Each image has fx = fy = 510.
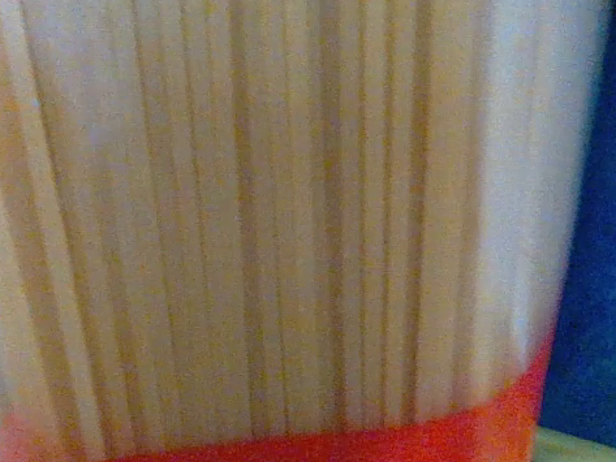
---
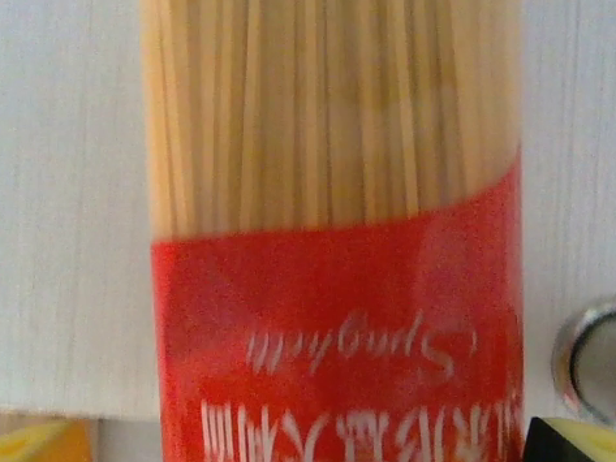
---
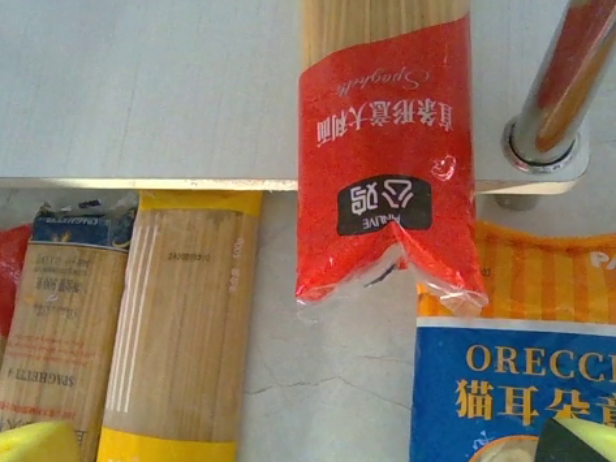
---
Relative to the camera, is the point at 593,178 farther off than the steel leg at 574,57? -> Yes
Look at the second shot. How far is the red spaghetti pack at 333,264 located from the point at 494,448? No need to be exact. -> 4 centimeters
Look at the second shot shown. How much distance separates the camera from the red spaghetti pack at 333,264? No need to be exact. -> 9 centimeters
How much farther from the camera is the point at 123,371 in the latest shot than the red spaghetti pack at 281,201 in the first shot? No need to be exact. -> 23 centimeters
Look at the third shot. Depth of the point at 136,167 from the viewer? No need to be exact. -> 28 centimeters
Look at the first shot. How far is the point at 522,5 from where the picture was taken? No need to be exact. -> 5 centimeters
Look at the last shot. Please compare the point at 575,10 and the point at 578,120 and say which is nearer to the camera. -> The point at 575,10
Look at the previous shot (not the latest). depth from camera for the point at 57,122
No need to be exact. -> 13 centimeters
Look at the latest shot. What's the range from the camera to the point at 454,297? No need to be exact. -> 20 centimeters
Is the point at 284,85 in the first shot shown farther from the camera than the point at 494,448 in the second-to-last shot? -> No
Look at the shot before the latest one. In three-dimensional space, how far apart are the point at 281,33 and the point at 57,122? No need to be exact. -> 7 centimeters
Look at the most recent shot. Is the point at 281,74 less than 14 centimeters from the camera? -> No
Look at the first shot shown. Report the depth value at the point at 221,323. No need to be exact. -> 5 centimeters
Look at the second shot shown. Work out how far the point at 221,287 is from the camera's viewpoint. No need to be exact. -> 9 centimeters
